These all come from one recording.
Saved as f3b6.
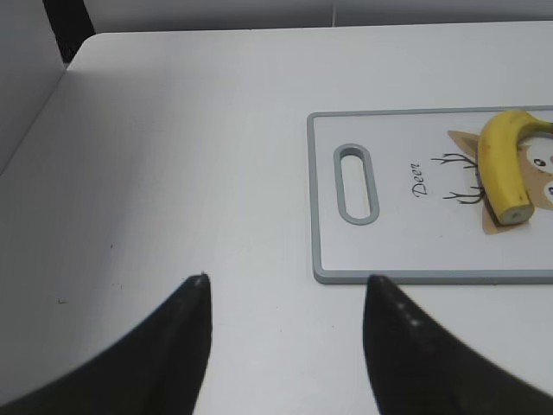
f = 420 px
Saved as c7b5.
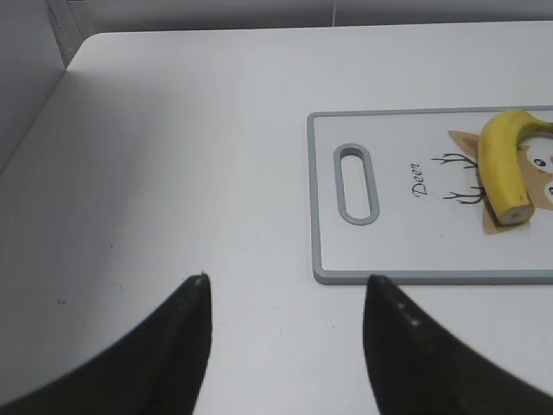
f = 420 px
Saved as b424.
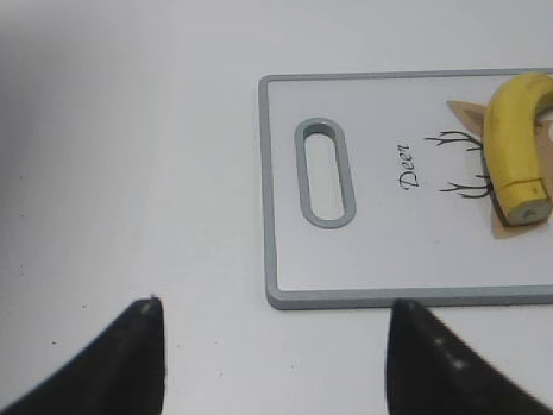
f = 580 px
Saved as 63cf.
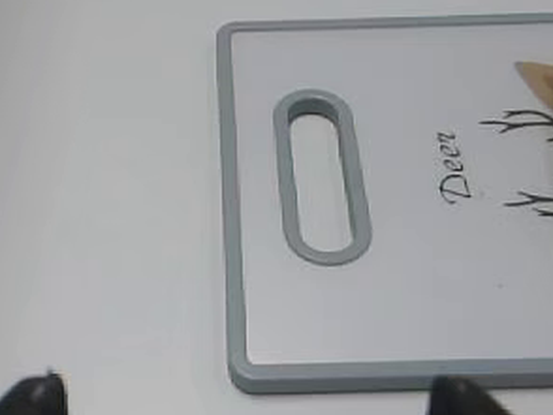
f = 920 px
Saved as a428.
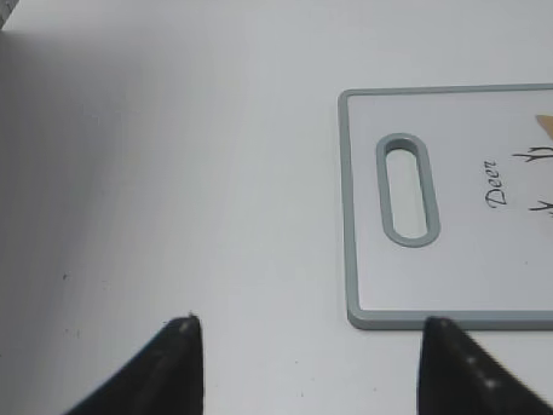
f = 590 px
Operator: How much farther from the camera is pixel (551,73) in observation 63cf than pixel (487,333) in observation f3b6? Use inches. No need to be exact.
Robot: 6 inches
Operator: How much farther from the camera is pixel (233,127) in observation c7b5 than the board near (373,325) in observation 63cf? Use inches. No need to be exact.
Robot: 5 inches
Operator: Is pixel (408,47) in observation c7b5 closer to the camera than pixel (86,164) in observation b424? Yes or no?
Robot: No
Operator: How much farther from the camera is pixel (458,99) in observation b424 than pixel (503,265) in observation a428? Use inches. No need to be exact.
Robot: 4 inches
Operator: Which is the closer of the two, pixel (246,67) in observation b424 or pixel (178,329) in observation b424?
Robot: Pixel (178,329) in observation b424
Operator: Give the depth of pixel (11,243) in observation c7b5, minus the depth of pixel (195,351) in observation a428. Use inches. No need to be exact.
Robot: 12 inches
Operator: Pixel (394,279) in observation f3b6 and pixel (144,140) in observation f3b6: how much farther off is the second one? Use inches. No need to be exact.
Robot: 5 inches
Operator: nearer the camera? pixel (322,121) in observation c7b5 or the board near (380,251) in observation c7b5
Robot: The board near (380,251) in observation c7b5
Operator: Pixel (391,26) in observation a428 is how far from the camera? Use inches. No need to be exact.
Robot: 23 inches
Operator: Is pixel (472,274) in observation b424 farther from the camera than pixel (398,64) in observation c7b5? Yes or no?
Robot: No
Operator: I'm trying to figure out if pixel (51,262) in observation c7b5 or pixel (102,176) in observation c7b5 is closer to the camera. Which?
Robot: Pixel (51,262) in observation c7b5
